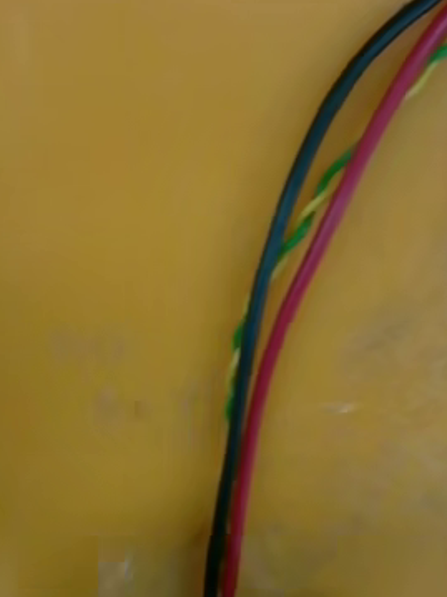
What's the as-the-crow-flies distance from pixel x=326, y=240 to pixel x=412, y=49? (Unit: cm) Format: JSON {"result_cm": 2.3}
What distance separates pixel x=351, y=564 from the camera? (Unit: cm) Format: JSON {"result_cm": 9.7}
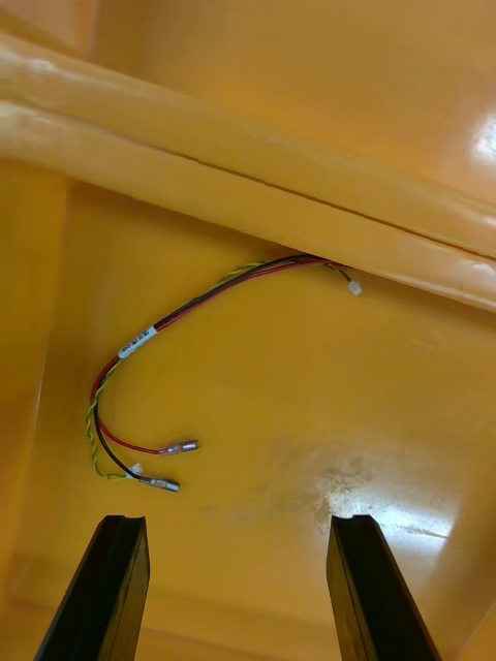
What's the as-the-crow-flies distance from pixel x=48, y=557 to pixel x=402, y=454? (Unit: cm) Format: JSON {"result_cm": 22.1}
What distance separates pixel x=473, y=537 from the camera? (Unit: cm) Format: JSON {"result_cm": 24.1}
